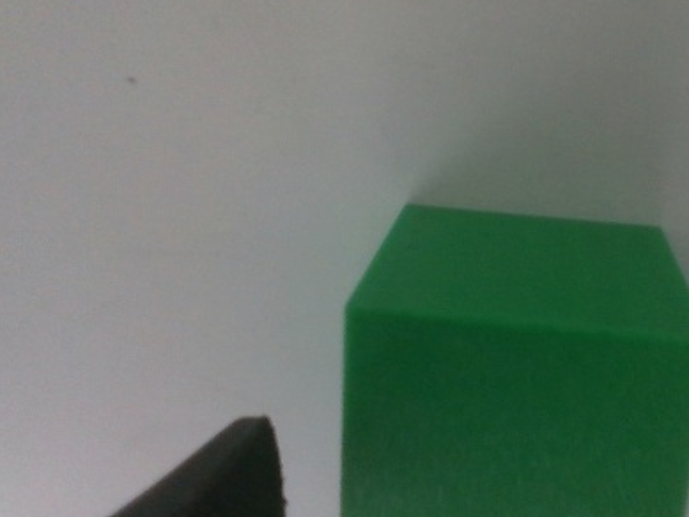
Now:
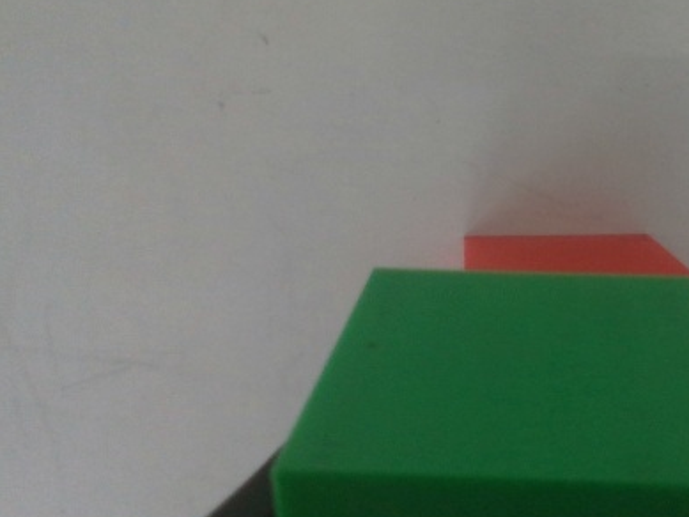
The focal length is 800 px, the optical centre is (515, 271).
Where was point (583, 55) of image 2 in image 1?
out of view
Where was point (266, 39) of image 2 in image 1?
out of view
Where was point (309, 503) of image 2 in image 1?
on the gripper
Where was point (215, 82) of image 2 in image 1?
out of view
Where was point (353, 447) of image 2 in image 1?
on the gripper
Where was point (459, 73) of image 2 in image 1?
out of view
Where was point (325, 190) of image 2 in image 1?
out of view
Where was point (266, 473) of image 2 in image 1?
on the gripper
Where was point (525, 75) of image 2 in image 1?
out of view
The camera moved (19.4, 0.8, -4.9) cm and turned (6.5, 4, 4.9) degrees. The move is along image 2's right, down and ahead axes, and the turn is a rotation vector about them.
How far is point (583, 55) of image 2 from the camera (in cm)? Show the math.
Match in image 1: out of view, so can't triangulate
Estimated depth ≈ 20.2 cm
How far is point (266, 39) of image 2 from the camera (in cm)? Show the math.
Match in image 1: out of view, so can't triangulate
Estimated depth ≈ 19.8 cm
